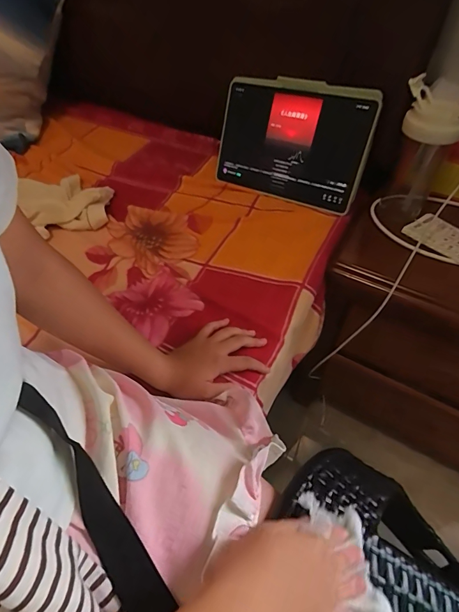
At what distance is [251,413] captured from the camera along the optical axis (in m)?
0.428

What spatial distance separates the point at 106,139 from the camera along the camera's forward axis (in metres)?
0.915

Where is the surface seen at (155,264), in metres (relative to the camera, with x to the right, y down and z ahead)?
(-0.124, -0.069, 0.612)

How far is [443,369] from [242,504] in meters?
0.468

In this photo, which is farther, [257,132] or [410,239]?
[257,132]

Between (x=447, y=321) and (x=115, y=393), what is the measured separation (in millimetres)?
475

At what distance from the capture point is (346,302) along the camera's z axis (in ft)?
2.159

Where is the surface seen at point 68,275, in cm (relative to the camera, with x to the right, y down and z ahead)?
(-16.3, -3.2, 37.0)

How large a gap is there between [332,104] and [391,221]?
0.220 m

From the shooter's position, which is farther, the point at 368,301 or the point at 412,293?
the point at 368,301

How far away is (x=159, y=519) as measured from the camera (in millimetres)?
302

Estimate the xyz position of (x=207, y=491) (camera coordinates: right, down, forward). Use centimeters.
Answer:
(-1.9, 15.8, 32.0)

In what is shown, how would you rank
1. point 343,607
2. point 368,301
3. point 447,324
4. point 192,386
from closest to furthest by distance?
1. point 343,607
2. point 192,386
3. point 447,324
4. point 368,301

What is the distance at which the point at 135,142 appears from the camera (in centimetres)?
89.4

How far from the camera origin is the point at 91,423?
32.9cm

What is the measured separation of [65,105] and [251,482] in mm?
1062

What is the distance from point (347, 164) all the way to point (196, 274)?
12.78 inches

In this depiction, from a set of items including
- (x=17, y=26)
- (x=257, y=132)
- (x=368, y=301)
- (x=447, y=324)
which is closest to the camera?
(x=447, y=324)

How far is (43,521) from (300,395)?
2.732ft

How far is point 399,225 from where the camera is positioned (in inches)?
25.13

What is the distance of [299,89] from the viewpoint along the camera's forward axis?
2.122ft

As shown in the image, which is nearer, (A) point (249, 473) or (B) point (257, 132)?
(A) point (249, 473)

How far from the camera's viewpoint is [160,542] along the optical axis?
0.296 metres
